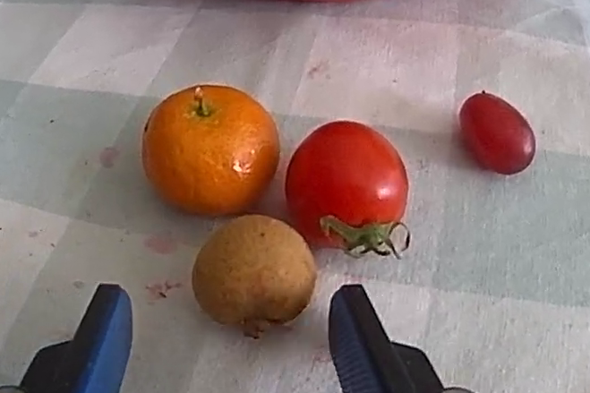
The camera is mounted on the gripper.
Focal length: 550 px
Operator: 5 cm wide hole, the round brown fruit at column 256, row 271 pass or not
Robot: Yes
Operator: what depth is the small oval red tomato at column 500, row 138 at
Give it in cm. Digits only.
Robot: 14.2
